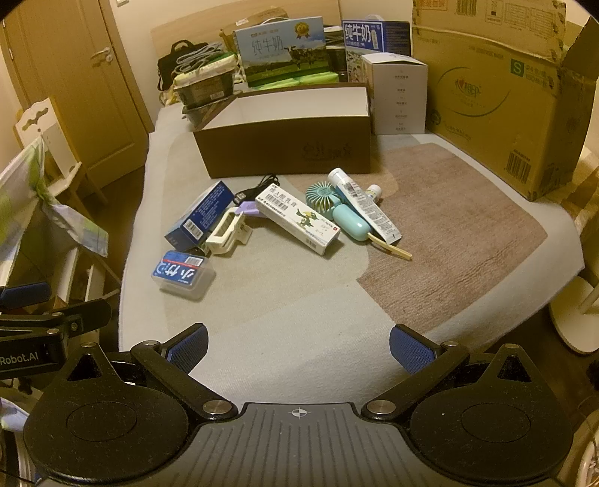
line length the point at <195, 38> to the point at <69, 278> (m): 1.622
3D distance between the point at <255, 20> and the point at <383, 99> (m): 1.390
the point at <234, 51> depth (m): 1.327
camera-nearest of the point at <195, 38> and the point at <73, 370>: point at <73, 370>
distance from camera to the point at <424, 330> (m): 0.293
